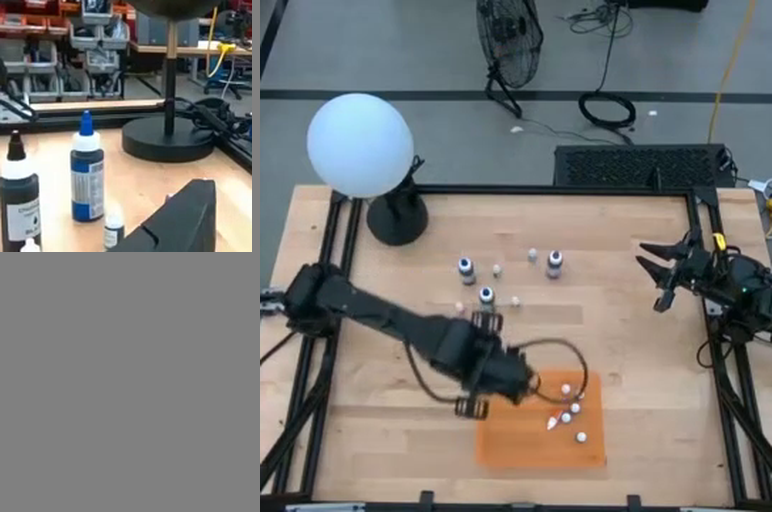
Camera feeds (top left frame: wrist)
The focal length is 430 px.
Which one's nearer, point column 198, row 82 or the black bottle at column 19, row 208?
The black bottle at column 19, row 208.
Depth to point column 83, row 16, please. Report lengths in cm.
Around 240.5 centimeters.
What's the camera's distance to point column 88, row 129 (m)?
Around 0.470 meters.
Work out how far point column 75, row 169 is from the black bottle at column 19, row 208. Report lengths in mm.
Around 83 millimeters.
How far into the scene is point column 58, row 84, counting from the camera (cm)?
Around 261.1 centimeters.
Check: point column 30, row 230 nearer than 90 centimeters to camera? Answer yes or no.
Yes.
